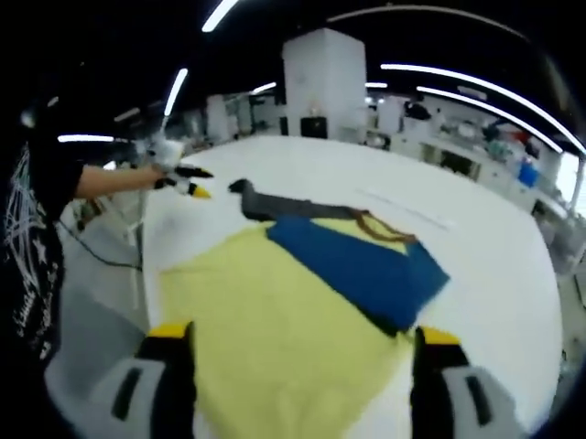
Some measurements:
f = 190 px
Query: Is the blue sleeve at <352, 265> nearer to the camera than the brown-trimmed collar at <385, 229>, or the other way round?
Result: The blue sleeve.
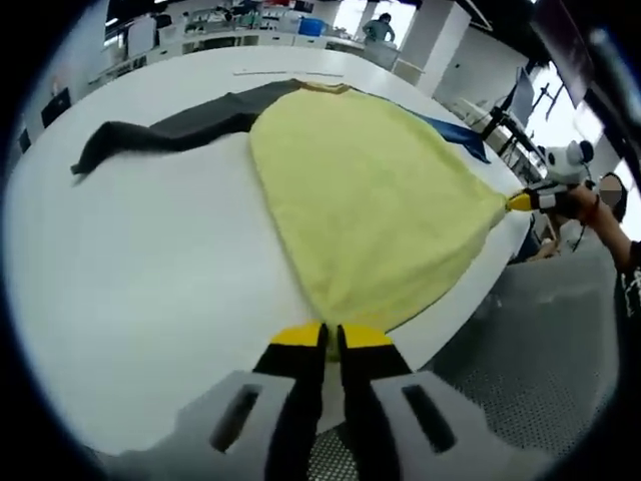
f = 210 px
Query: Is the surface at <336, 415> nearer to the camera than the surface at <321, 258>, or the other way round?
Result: The surface at <336, 415>.
